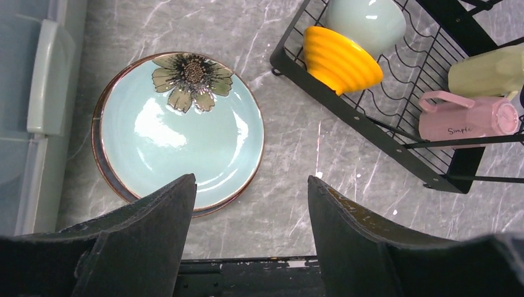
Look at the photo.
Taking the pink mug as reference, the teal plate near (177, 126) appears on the left side in the photo.
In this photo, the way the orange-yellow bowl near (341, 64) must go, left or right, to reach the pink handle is right.
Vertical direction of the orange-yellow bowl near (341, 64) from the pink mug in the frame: up
